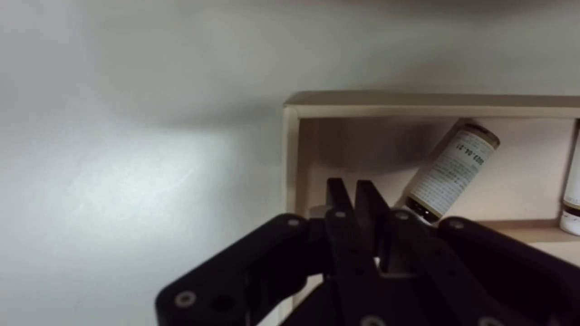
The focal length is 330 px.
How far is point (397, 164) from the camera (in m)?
0.217
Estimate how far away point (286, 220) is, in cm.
12.0
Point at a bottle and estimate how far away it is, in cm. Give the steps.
Location: (440, 187)
Edges: (436, 160), (467, 185)
Apparent span = sqrt((467 - 436)^2 + (185 - 160)^2) = 40 px
Actual span ≈ 2.3 cm
Depth = focal length * actual span / apparent span = 330 * 2.3 / 40 = 19.0 cm
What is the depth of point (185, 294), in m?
0.085
